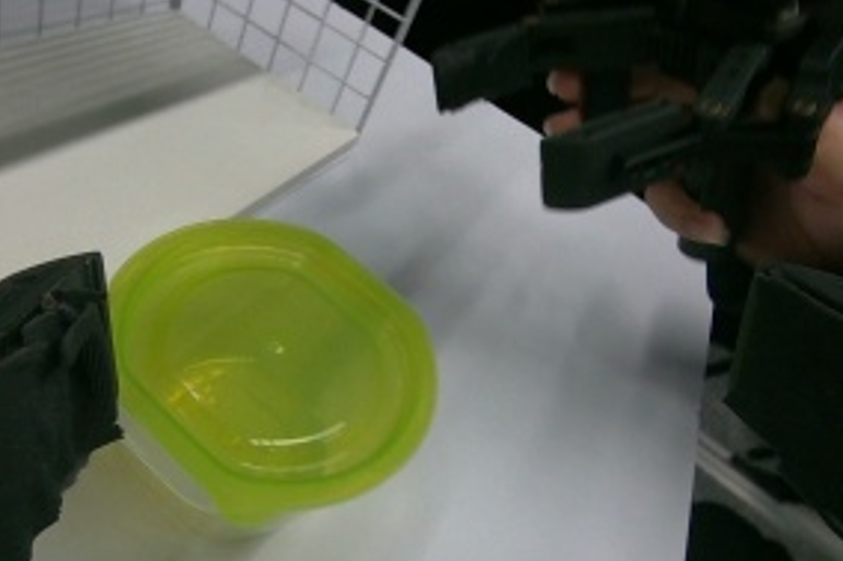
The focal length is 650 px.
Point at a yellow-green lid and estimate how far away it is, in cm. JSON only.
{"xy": [277, 366], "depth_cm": 19.9}
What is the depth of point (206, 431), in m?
0.174
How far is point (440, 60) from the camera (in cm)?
23.7
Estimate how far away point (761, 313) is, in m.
0.084
